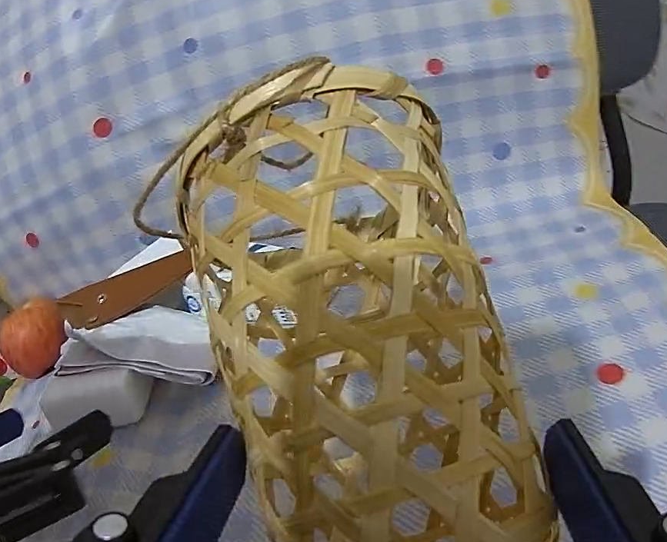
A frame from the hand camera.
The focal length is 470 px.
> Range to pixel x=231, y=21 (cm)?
30.2 centimetres
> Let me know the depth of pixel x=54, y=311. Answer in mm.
382 millimetres
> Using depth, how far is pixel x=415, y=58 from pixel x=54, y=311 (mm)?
370 millimetres
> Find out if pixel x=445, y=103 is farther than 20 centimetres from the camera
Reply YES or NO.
YES
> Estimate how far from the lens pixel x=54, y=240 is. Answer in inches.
14.3 inches
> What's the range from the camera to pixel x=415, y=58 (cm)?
31.2 centimetres
